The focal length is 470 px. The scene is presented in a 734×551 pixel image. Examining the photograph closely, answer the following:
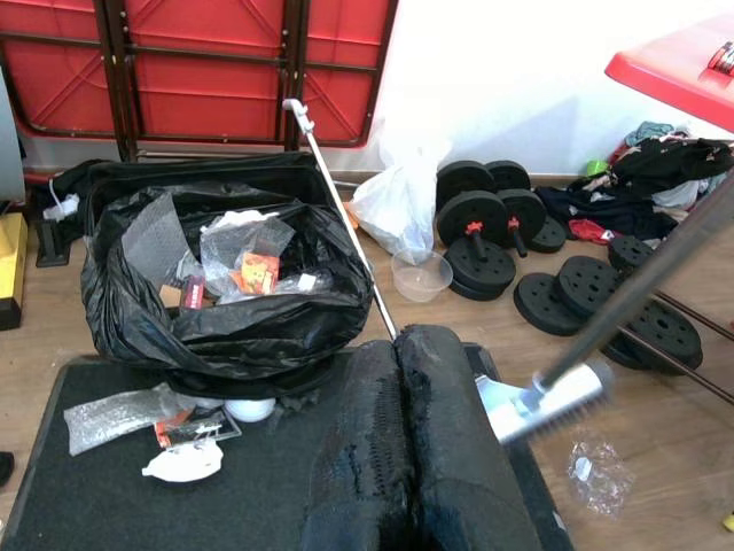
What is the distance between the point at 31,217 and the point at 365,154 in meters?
0.857

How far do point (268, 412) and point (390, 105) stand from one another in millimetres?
851

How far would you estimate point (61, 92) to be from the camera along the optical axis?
38.29 inches

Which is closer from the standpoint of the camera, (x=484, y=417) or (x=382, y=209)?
(x=484, y=417)

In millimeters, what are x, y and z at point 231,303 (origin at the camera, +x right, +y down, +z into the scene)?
(-238, 50, 778)

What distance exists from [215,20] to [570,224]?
1188 millimetres

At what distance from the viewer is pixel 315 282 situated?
2.925 ft

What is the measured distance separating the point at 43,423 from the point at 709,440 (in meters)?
1.368

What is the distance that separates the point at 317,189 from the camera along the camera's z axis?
3.249ft

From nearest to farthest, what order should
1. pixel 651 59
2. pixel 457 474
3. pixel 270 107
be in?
pixel 457 474 → pixel 651 59 → pixel 270 107

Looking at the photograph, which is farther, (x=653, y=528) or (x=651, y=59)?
(x=653, y=528)

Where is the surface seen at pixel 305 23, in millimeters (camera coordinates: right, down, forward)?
(-144, -540, 988)

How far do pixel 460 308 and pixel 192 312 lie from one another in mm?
674

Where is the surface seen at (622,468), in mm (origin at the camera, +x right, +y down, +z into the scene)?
(516, 402, 947)

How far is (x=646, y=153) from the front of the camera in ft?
4.989

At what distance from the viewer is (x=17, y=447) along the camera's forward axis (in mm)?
753

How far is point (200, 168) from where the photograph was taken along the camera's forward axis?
898 mm

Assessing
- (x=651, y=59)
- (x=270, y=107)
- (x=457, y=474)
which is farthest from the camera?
(x=270, y=107)

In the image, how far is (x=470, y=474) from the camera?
63mm

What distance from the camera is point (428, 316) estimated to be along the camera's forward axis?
114.0 cm

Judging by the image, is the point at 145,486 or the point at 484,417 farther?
the point at 145,486

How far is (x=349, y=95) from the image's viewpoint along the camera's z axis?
45.67 inches

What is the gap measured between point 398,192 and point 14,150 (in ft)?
2.722
